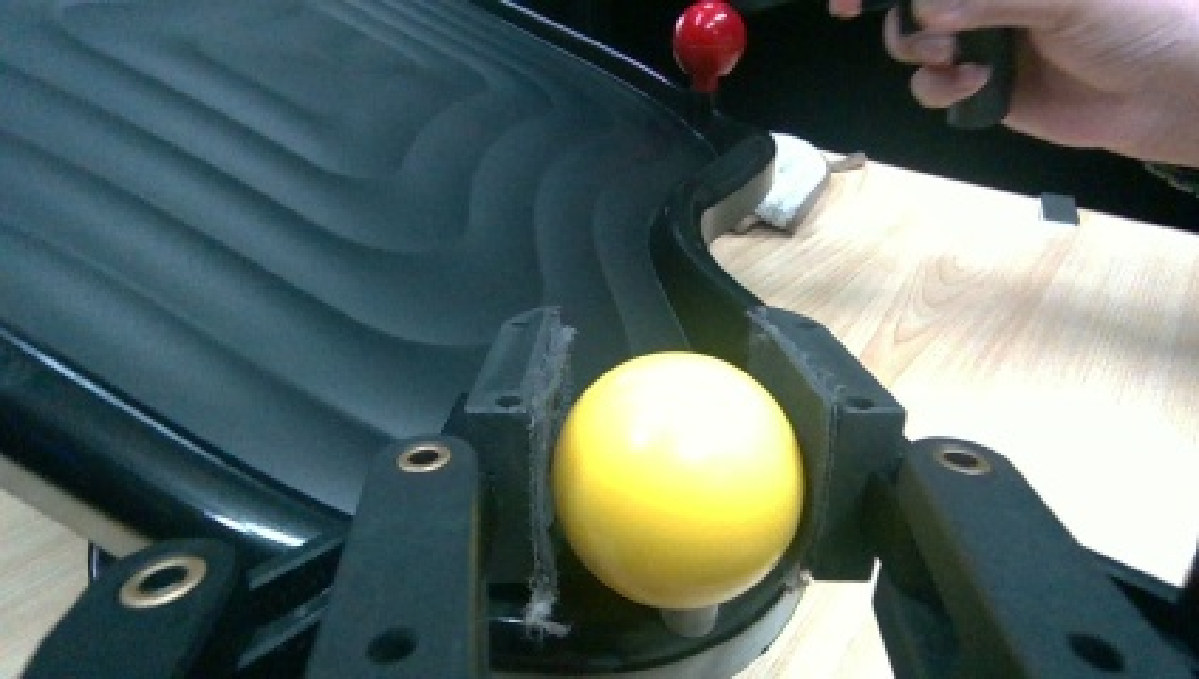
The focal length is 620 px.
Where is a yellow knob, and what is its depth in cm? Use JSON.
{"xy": [680, 476], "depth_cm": 7.4}
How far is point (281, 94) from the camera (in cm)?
21.2
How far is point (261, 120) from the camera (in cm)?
20.0
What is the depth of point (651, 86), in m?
0.308
